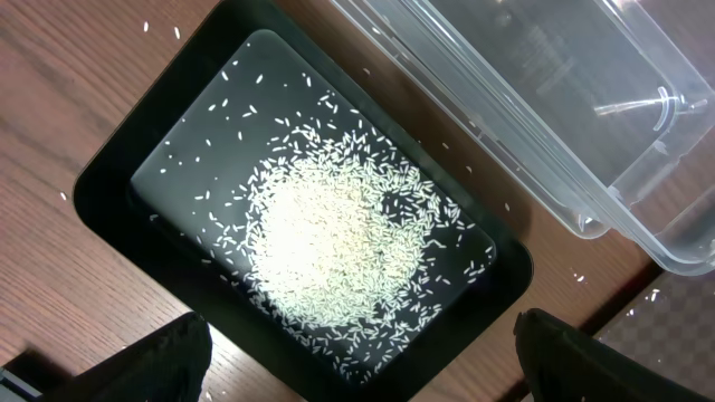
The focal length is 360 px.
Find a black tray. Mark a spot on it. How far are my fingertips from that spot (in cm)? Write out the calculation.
Where the fingertips would meet: at (356, 329), depth ≈ 9.5 cm
Black tray: at (113, 211), depth ≈ 25.9 cm
Forward = object depth - fingertip depth = 25.9 - 9.5 = 16.4 cm
Right of the fingertips ≈ -17.7 cm
Down from the fingertips ≈ -2.6 cm
Straight-line distance = √(forward² + right² + down²) = √(16.4² + (-17.7)² + (-2.6)²) = 24.3 cm
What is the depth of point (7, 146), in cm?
26.7
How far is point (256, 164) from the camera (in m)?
0.268
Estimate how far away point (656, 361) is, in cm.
30.2
